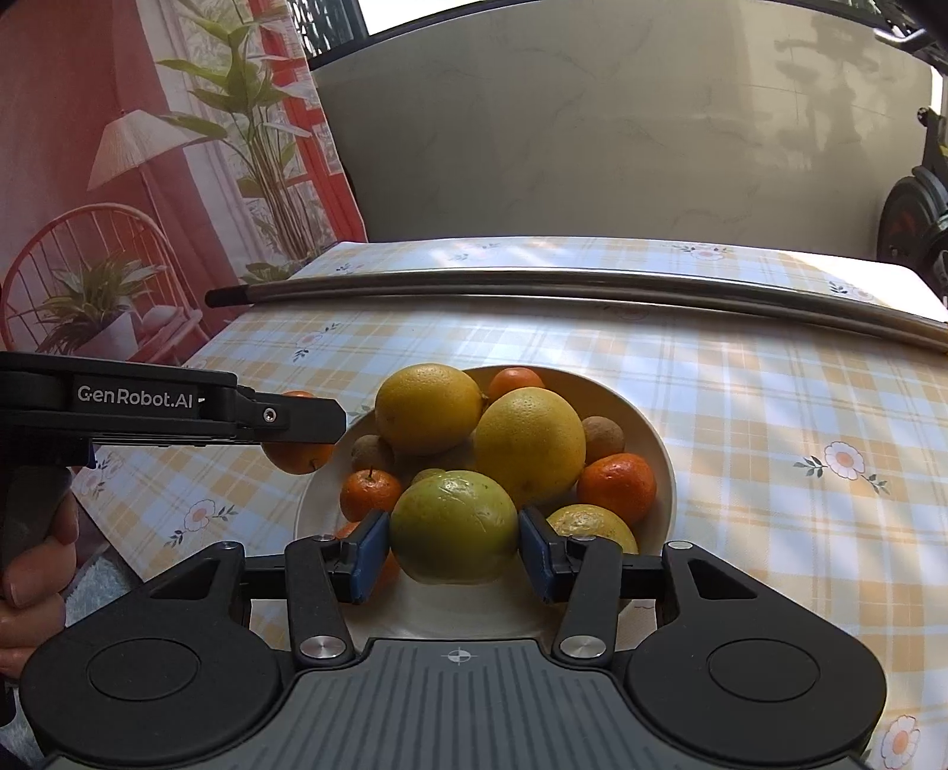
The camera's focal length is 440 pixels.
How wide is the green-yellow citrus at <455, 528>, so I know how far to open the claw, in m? 0.037m
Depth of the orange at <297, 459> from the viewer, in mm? 175mm
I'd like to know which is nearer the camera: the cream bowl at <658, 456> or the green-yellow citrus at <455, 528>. the green-yellow citrus
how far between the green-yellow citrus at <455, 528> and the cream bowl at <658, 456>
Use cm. 13.6cm
